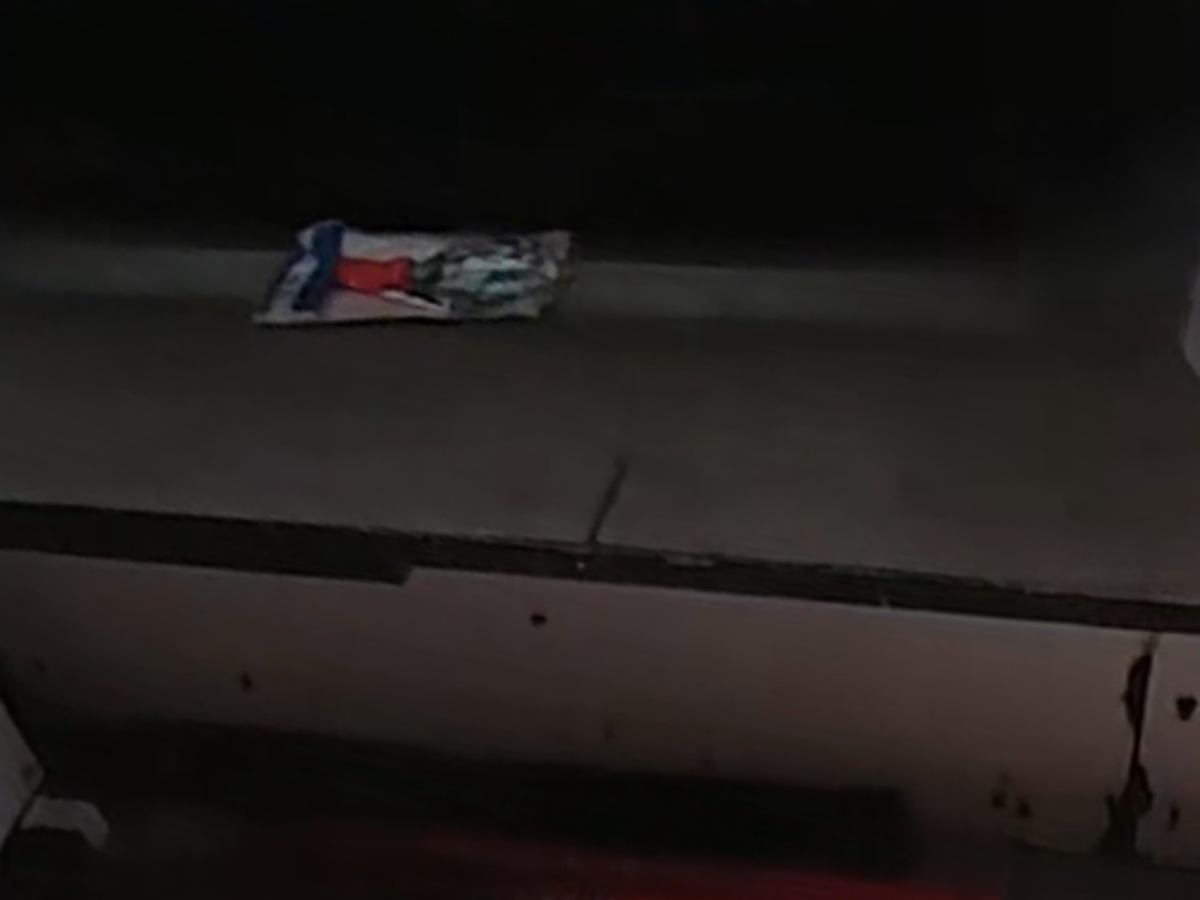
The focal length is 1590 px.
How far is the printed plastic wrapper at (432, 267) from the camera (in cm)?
66.8
